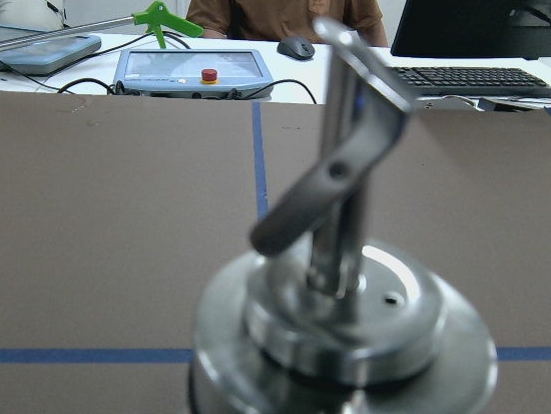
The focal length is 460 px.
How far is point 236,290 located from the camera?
0.542 ft

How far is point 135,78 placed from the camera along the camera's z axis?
850 mm

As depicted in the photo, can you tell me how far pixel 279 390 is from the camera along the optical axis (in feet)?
0.454

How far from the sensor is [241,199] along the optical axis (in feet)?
1.352

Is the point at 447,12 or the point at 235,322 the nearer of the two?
the point at 235,322

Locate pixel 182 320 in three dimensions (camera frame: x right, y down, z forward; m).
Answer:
(-0.059, 0.072, 0.292)

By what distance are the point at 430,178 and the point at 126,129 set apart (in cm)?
32.7

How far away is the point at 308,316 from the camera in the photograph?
14.5cm

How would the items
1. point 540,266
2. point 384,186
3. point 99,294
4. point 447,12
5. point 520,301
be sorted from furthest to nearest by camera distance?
point 447,12 > point 384,186 > point 540,266 > point 520,301 > point 99,294

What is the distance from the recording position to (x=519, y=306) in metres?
0.328

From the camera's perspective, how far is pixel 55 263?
0.326 metres

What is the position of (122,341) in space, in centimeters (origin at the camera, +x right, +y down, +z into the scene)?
(-9.2, 8.1, 27.5)

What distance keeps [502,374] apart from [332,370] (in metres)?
0.191

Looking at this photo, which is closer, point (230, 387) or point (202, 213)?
point (230, 387)

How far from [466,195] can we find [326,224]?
0.340 m

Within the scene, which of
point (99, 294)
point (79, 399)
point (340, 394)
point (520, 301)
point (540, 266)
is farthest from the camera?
point (540, 266)

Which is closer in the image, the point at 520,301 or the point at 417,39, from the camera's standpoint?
the point at 520,301

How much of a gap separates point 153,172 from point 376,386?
34.3 centimetres

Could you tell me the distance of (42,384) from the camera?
0.246 m

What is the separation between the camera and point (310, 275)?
15.8 centimetres

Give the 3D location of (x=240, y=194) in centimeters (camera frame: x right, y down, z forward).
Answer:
(-3.1, -1.1, 41.8)

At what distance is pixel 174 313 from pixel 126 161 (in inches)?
8.16

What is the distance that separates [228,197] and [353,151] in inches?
11.18
